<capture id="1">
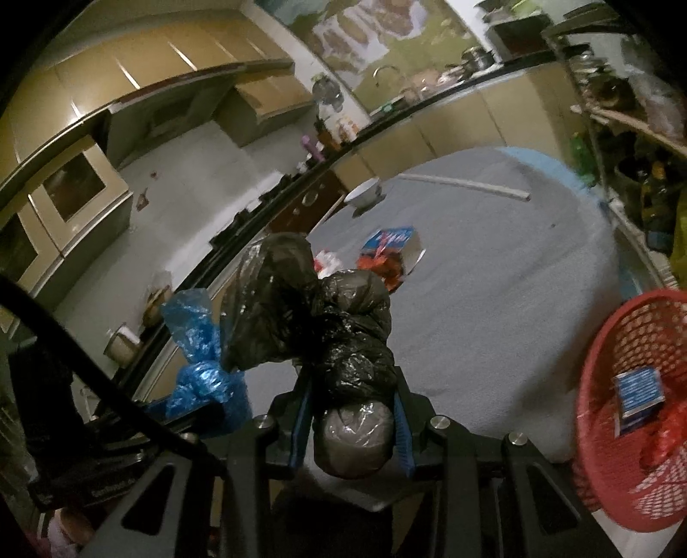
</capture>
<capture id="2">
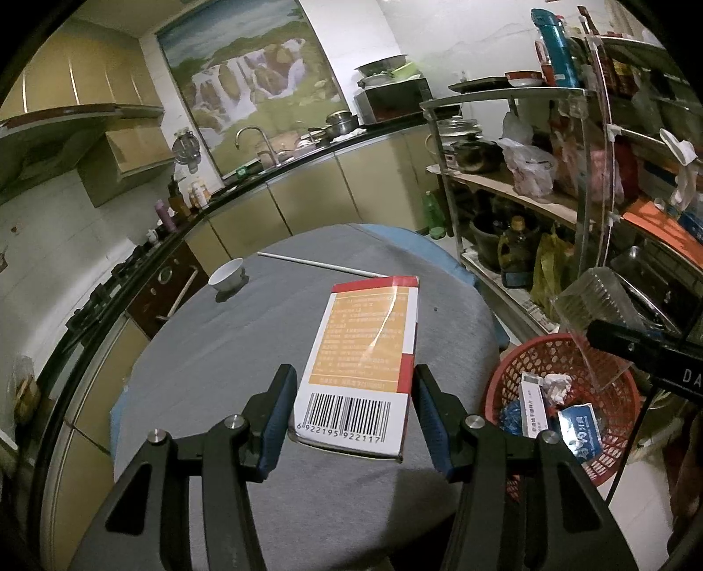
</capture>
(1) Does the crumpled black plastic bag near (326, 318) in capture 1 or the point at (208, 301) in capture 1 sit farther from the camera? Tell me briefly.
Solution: The point at (208, 301) in capture 1, it's more distant.
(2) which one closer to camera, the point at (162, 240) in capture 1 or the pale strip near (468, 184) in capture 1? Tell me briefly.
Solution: The closer one is the pale strip near (468, 184) in capture 1.
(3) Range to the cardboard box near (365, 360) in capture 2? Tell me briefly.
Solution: Close to 0.107 meters.
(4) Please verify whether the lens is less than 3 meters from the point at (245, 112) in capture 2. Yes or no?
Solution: yes
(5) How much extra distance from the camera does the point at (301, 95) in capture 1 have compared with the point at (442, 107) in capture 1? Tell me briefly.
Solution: Around 0.518 meters, I think.
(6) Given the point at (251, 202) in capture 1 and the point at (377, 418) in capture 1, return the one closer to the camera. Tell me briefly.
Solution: The point at (377, 418) in capture 1 is nearer the lens.
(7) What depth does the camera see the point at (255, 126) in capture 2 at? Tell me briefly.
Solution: Its depth is about 1.665 meters.
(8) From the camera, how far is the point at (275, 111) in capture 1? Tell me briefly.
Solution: It's roughly 1.379 meters from the lens.
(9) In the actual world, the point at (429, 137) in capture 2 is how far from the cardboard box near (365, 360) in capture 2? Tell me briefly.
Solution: They're about 1.714 meters apart.
